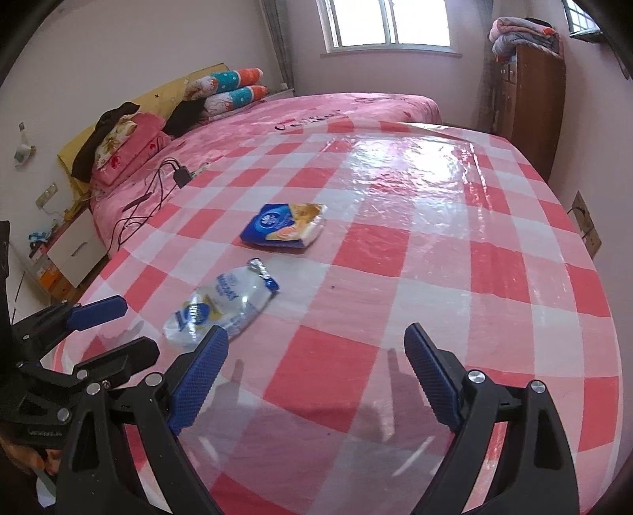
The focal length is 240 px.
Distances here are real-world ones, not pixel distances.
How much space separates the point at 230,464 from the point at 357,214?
23.3cm

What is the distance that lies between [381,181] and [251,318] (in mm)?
212

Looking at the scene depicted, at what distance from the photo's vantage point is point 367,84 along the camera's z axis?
2.06 m

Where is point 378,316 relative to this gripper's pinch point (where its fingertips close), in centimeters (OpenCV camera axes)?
(3.8, -0.1, 2.8)

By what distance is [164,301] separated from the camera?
201 millimetres

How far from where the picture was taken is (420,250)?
0.19 meters

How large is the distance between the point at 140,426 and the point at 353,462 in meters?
0.10

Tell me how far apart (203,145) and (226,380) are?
4.107 ft

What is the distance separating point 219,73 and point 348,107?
4.751 ft

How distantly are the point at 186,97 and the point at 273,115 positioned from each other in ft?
4.06

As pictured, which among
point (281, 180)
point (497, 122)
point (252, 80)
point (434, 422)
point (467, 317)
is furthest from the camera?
point (252, 80)

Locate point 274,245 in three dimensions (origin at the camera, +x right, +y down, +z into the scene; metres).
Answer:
(-0.040, -0.015, 0.214)

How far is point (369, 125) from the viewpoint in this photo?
42.7cm

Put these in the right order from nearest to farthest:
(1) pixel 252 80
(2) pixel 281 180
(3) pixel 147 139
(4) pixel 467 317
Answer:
(4) pixel 467 317, (2) pixel 281 180, (3) pixel 147 139, (1) pixel 252 80

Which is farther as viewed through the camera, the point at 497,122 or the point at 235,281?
the point at 497,122

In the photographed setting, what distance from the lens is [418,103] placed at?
3.395 ft

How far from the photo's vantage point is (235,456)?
10.3 centimetres

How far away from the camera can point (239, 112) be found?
1.64 m

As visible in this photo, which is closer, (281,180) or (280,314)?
(280,314)

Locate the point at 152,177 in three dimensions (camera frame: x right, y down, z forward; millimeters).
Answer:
(-814, -416, 934)

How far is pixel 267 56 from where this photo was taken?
7.041 feet

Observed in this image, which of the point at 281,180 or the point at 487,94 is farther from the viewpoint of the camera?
the point at 487,94

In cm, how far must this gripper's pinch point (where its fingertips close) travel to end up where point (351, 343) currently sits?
2.9

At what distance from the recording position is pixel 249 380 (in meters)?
0.14

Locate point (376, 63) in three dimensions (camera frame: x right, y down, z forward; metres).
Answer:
(0.581, -2.035, 1.839)

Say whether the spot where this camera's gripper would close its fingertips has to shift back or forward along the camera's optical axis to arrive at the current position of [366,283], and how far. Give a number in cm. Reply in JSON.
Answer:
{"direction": "forward", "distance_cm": 4.8}

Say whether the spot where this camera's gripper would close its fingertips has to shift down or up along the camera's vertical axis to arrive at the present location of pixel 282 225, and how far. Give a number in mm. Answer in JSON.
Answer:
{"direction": "up", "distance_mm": 71}
